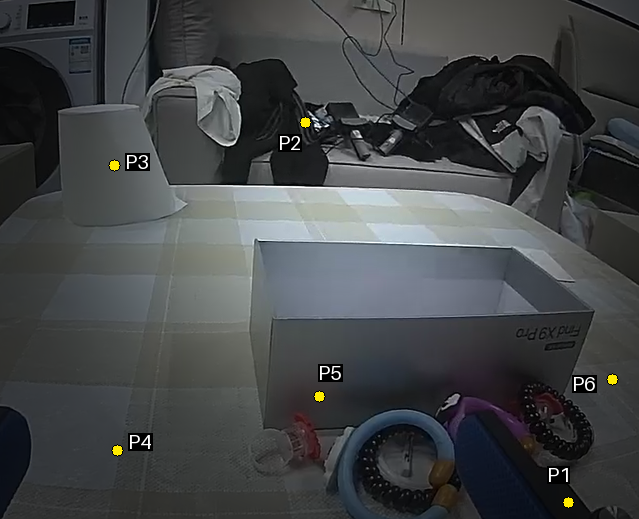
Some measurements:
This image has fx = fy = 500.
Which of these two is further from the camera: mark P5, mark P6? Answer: mark P6
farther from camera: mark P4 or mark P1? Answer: mark P4
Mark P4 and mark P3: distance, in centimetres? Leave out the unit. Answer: 33.8
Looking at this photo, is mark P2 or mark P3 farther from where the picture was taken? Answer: mark P2
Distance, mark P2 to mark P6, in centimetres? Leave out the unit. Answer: 132.7
